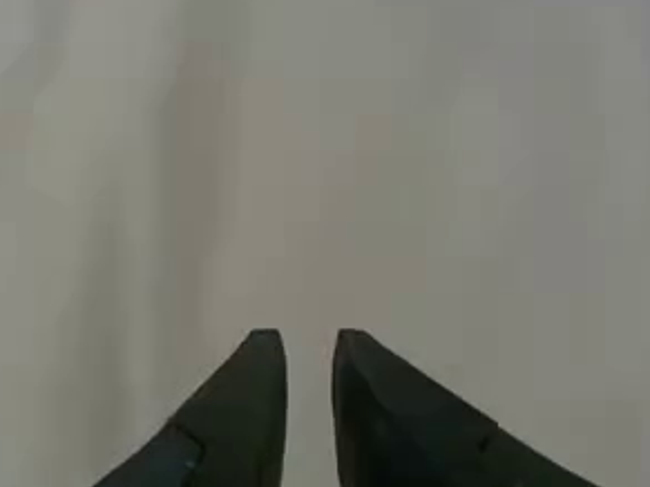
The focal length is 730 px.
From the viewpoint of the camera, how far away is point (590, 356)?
27.7cm

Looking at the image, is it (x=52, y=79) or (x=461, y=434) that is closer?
(x=461, y=434)

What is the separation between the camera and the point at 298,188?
0.950 feet

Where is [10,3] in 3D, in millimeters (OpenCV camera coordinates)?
(-144, -110, 312)

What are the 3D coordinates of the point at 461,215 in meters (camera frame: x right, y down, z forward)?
(0.052, -0.011, 0.293)

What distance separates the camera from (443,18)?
32.9 centimetres

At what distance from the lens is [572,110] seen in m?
0.317

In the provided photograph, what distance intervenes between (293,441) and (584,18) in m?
0.224

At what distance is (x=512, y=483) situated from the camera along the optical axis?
0.065 meters

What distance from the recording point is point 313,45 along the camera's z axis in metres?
0.316

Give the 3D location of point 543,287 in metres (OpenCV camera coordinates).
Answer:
(0.080, 0.016, 0.285)

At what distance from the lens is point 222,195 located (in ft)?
0.935

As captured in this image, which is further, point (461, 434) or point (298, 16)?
point (298, 16)

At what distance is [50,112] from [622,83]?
0.794 ft

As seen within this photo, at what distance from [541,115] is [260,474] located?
27.7cm

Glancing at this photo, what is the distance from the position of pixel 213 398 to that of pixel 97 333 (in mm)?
194

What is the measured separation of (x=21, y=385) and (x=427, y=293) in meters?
0.153

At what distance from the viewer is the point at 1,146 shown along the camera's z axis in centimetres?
28.3

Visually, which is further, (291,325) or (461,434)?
(291,325)

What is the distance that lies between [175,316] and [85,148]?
0.268 ft

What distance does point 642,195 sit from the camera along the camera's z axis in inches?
12.01
